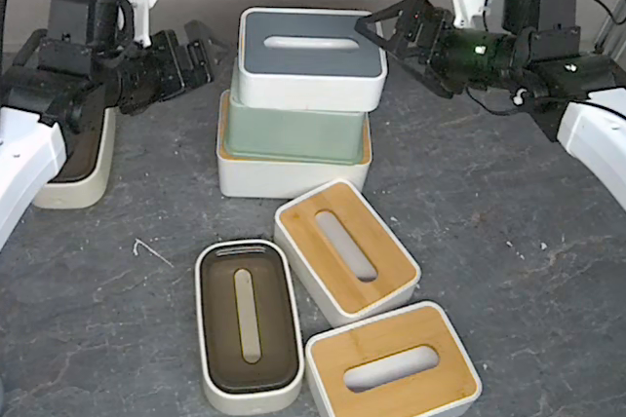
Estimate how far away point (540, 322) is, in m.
0.921
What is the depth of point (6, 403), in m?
0.841
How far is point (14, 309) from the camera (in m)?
0.944
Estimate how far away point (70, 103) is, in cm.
58.7
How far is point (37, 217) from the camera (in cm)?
102.4
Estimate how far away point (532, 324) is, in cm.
92.0
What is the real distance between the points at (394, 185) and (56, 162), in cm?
61.6
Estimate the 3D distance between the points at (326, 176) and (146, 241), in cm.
26.8
